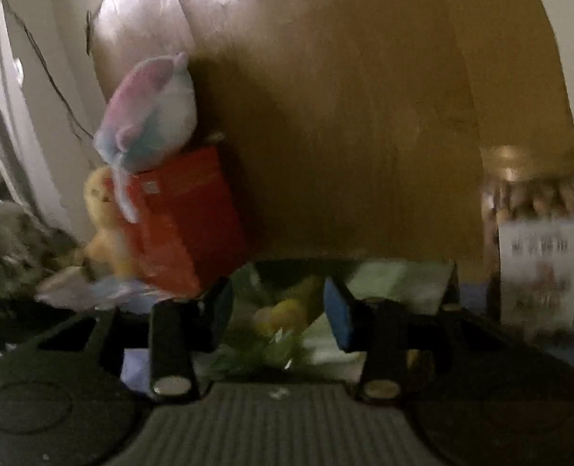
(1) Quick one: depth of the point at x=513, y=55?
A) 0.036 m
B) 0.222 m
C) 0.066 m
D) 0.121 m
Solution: B
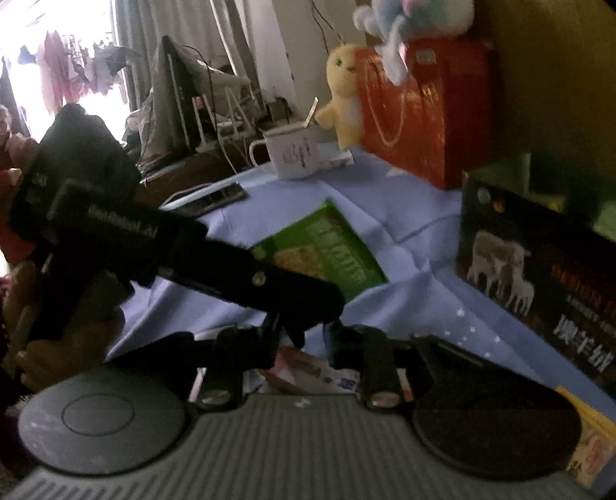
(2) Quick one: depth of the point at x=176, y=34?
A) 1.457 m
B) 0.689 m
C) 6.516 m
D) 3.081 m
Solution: A
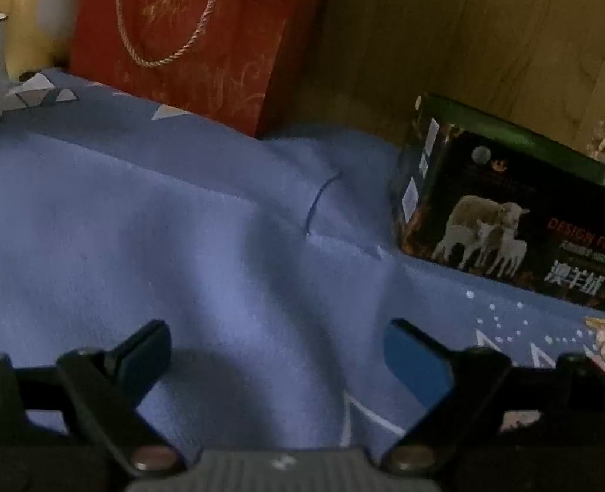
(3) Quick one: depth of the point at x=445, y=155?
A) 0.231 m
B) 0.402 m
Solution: A
